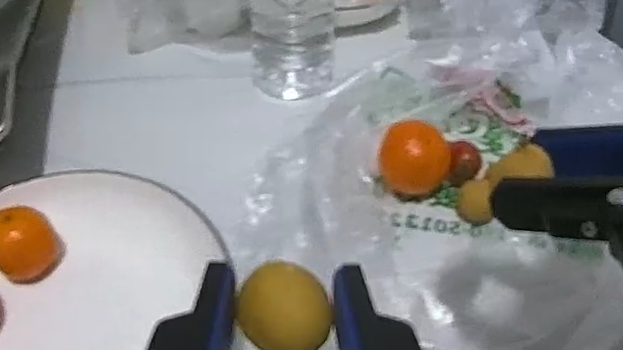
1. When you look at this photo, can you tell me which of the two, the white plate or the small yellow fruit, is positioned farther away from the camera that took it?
the white plate
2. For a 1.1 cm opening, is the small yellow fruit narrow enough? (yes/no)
no
